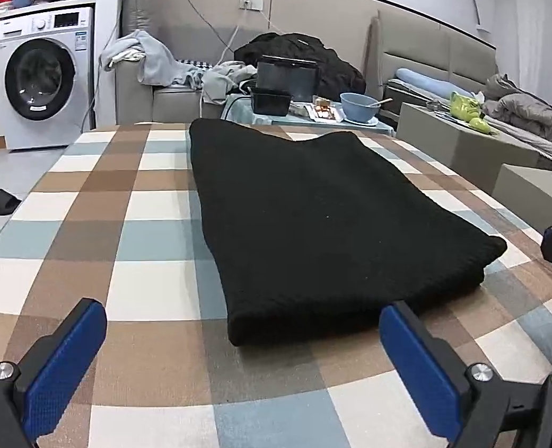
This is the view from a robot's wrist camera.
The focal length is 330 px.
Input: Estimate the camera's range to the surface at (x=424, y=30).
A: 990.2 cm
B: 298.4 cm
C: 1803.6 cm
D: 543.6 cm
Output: B
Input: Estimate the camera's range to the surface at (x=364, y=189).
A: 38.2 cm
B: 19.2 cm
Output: A
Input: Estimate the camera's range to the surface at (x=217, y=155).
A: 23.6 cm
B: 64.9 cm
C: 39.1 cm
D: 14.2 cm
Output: C
